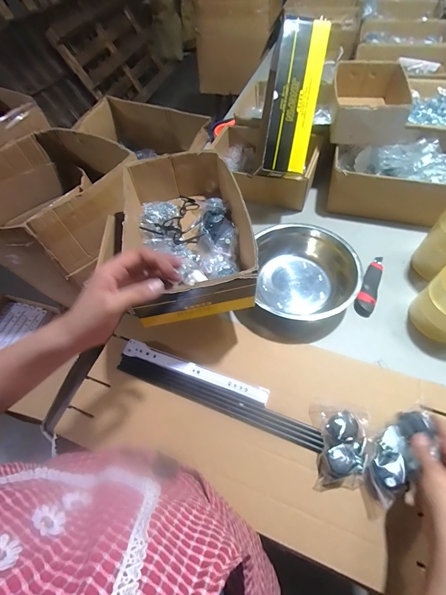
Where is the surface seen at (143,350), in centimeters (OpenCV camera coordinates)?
(-16.2, 10.8, 57.6)

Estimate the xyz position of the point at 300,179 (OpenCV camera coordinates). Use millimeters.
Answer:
(193, -296, 705)

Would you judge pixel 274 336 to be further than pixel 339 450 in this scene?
Yes

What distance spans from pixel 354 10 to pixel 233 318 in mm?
1540

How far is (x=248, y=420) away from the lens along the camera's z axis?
1.691ft

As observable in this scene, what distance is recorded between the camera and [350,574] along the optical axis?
404 mm

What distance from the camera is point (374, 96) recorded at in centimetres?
81.8

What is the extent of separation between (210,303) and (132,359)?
223mm

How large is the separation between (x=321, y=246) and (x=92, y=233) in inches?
21.41

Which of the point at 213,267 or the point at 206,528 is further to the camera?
the point at 213,267

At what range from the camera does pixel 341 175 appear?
674 millimetres

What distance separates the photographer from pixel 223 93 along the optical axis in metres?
1.725

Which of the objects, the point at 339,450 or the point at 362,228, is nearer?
the point at 339,450

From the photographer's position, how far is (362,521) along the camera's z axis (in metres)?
0.434

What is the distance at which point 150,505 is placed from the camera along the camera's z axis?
0.814 ft

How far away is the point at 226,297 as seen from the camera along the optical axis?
0.477m

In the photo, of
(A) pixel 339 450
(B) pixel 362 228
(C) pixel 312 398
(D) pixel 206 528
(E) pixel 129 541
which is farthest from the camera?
(B) pixel 362 228

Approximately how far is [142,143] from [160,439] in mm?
1239

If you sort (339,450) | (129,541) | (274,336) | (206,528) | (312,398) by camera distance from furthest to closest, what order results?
(274,336), (312,398), (339,450), (206,528), (129,541)

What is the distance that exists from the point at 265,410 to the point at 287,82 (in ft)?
2.193

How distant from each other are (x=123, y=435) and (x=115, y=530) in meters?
0.344

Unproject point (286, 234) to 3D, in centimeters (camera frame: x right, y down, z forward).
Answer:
(14.7, -14.6, 65.6)

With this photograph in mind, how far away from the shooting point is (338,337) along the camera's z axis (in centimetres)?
58.7
